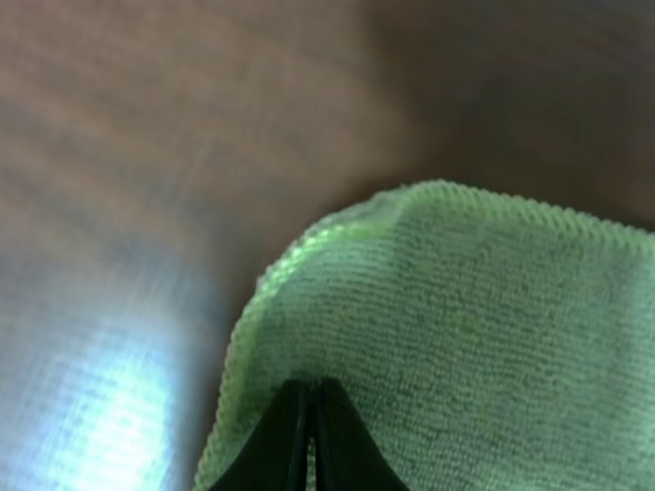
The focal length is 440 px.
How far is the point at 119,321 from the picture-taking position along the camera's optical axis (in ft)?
0.31

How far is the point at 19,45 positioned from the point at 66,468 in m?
0.09

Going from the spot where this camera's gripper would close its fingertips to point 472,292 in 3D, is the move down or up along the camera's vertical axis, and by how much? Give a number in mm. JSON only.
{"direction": "up", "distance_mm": 23}

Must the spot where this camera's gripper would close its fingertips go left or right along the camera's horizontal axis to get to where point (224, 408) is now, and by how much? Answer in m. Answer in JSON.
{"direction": "left", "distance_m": 0.018}

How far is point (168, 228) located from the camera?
0.10 metres

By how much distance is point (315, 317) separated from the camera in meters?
0.10

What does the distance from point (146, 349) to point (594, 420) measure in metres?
0.10

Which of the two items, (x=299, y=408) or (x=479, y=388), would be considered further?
(x=479, y=388)

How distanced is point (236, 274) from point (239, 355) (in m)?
0.02

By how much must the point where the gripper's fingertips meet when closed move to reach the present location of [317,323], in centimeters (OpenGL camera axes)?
(0.3, 1.6, -0.4)

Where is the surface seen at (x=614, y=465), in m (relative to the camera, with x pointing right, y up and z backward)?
(0.067, -0.052, -0.105)

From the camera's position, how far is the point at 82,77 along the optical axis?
0.10 m

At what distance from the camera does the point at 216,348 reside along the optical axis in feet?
0.32

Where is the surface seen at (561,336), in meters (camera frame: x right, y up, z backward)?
(0.054, -0.021, -0.104)

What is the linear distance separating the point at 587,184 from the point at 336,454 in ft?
0.28

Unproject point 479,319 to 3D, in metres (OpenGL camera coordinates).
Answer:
(0.035, -0.017, -0.102)

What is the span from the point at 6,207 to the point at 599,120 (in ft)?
0.45

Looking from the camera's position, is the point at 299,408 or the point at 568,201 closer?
the point at 299,408

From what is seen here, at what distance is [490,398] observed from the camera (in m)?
0.10

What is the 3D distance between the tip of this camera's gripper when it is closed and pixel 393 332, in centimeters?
2.5

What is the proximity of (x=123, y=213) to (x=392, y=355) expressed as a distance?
68 mm

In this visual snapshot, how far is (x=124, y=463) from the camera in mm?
94

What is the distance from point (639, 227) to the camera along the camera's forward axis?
10.6 cm

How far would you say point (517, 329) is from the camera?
0.338 feet
